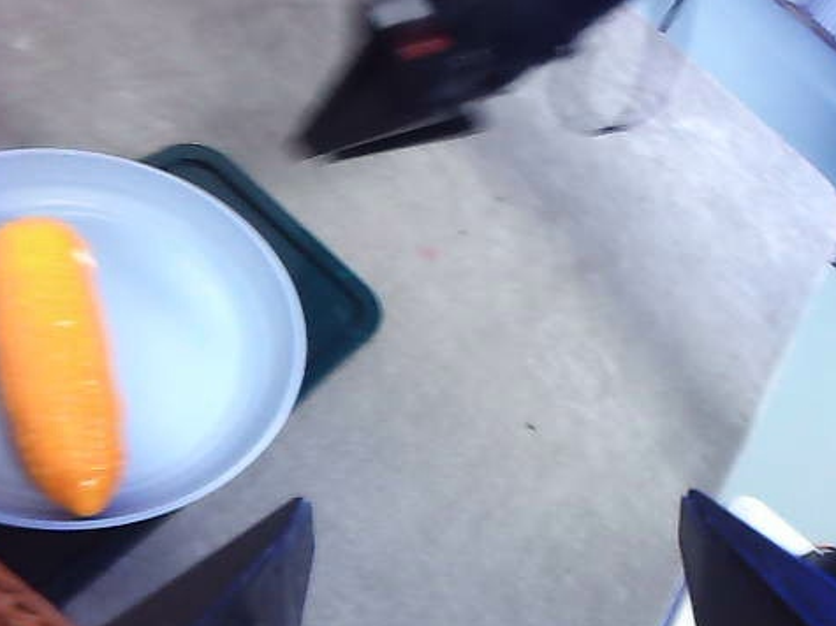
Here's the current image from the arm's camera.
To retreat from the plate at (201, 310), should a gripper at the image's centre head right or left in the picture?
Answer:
Right.
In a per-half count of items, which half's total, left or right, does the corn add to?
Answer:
Left.
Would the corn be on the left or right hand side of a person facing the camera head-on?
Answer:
Right.
